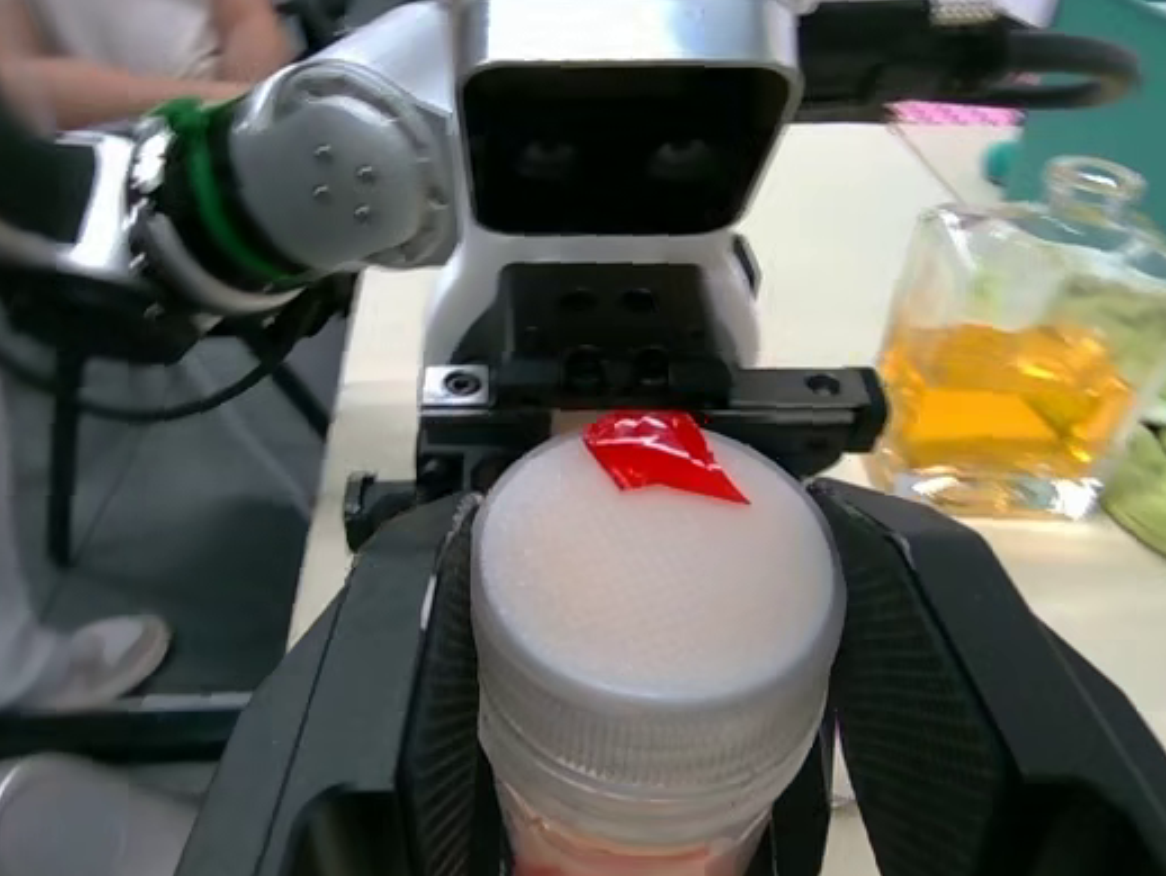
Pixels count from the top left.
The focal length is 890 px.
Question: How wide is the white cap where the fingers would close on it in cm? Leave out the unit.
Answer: 3.3

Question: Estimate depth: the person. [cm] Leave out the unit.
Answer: 97.1

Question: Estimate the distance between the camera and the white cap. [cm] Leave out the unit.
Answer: 8.2

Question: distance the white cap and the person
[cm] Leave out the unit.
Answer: 112.8

